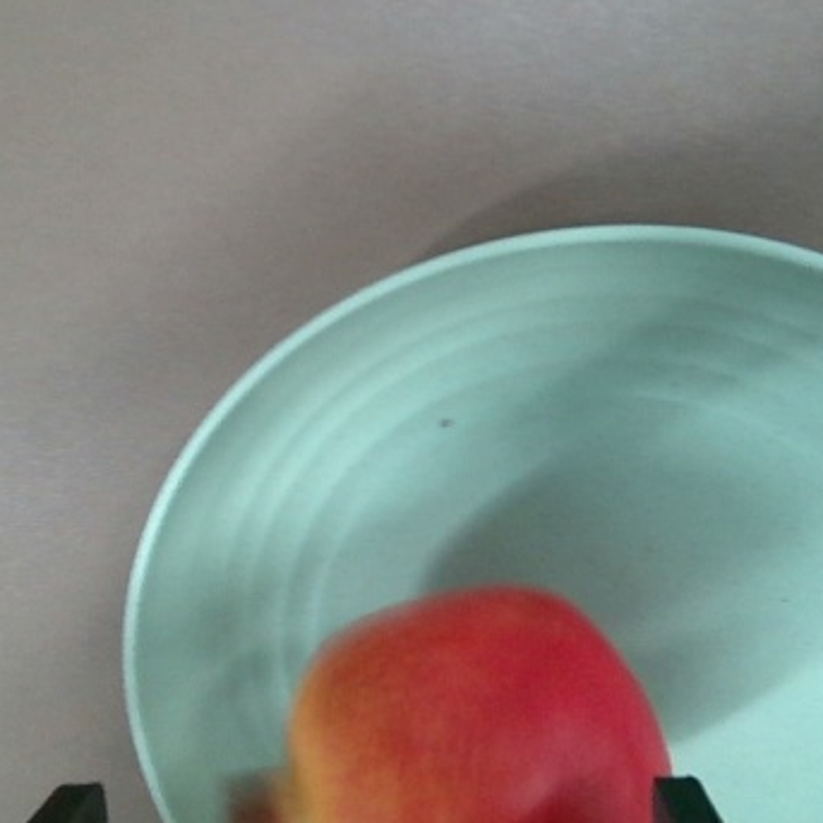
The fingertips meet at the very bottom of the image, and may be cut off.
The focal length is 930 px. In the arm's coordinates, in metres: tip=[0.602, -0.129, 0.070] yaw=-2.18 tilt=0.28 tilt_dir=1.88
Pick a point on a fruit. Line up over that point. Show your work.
Fruit: at (454, 805)
Spot straight below the gripper: (387, 781)
Error right in the image ≈ 0.013 m
Error up in the image ≈ -0.002 m
Image right, in the arm's axes = (cos(yaw), sin(yaw)) = (cos(-2.18), sin(-2.18)) = (-0.572, -0.820)
Image up, in the arm's axes = (-sin(yaw), cos(yaw)) = (0.820, -0.572)
Move = error right × image right + error up × image up = 0.013 × (-0.572, -0.820) + (-0.002) × (0.820, -0.572) = (-0.009, -0.010) m
Goal = tip + move = (0.602, -0.129) + (-0.009, -0.010) = (0.593, -0.139) m
Distance to move = √((-0.009)² + (-0.010)²) = 0.013 m
Lined up before the move (within 0.02 m)? 0.013 < 0.02, so yes
